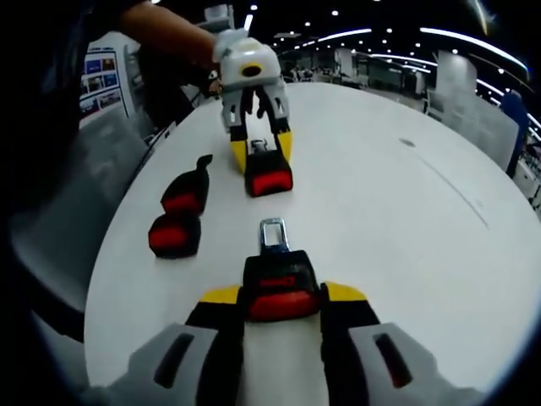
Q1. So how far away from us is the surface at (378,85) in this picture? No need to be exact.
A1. 376 cm.

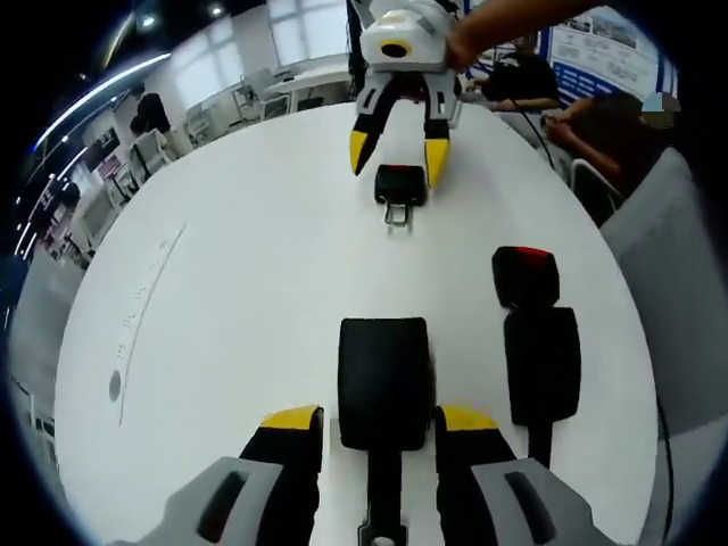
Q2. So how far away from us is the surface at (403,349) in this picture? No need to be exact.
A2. 12 cm.

